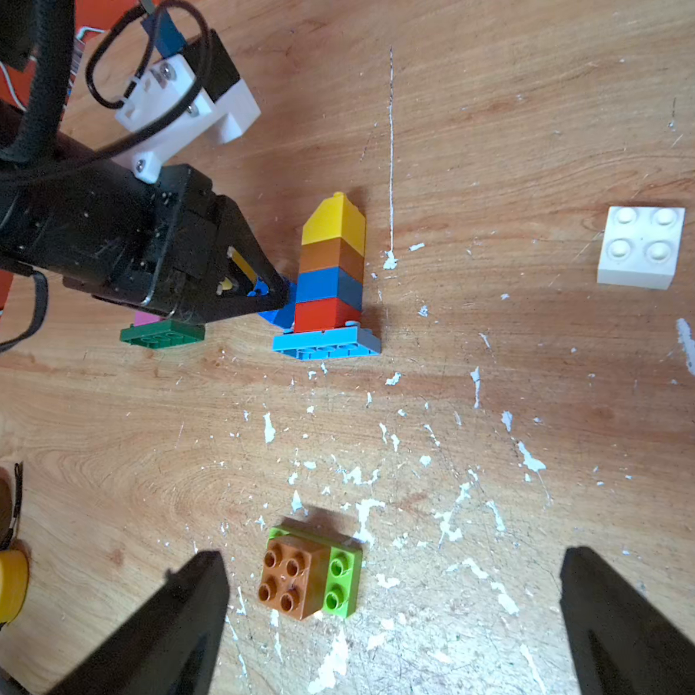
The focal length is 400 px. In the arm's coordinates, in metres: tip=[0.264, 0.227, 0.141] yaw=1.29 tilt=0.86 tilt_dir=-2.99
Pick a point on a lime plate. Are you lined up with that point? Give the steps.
Lime plate: at (344, 575)
Going straight down, the gripper lands at: (502, 518)
Error right in the picture ≈ -0.089 m
Error up in the picture ≈ -0.032 m
Picture right, in the arm's axes = (cos(yaw), sin(yaw)) = (cos(1.29), sin(1.29)) = (0.277, 0.961)
Picture up, in the arm's axes = (-sin(yaw), cos(yaw)) = (-0.961, 0.277)
Move = error right * picture right + error up * picture up = -0.089 * (0.277, 0.961) + (-0.032) * (-0.961, 0.277) = (0.006, -0.094) m
Goal = tip + move = (0.264, 0.227) + (0.006, -0.094) = (0.270, 0.133) m
Length of the move = sqrt(0.006^2 + (-0.094)^2) = 0.094 m
Lined up (within 0.02 m)? 0.094 >= 0.02, so no
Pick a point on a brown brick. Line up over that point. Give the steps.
Brown brick: at (288, 575)
Going straight down, the gripper lands at: (502, 518)
Error right in the picture ≈ -0.111 m
Error up in the picture ≈ -0.030 m
Picture right, in the arm's axes = (cos(yaw), sin(yaw)) = (cos(1.29), sin(1.29)) = (0.277, 0.961)
Picture up, in the arm's axes = (-sin(yaw), cos(yaw)) = (-0.961, 0.277)
Move = error right * picture right + error up * picture up = -0.111 * (0.277, 0.961) + (-0.030) * (-0.961, 0.277) = (-0.002, -0.115) m
Goal = tip + move = (0.264, 0.227) + (-0.002, -0.115) = (0.262, 0.112) m
Length of the move = sqrt((-0.002)^2 + (-0.115)^2) = 0.115 m
Already lined up (within 0.02 m)? 0.115 >= 0.02, so no
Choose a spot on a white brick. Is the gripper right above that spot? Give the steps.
White brick: at (641, 245)
Going straight down, the gripper lands at: (502, 518)
Error right in the picture ≈ 0.079 m
Error up in the picture ≈ 0.120 m
Picture right, in the arm's axes = (cos(yaw), sin(yaw)) = (cos(1.29), sin(1.29)) = (0.277, 0.961)
Picture up, in the arm's axes = (-sin(yaw), cos(yaw)) = (-0.961, 0.277)
Move = error right * picture right + error up * picture up = 0.079 * (0.277, 0.961) + 0.120 * (-0.961, 0.277) = (-0.093, 0.109) m
Goal = tip + move = (0.264, 0.227) + (-0.093, 0.109) = (0.171, 0.336) m
Length of the move = sqrt((-0.093)^2 + 0.109^2) = 0.143 m
Lined up (within 0.02 m)? 0.143 >= 0.02, so no
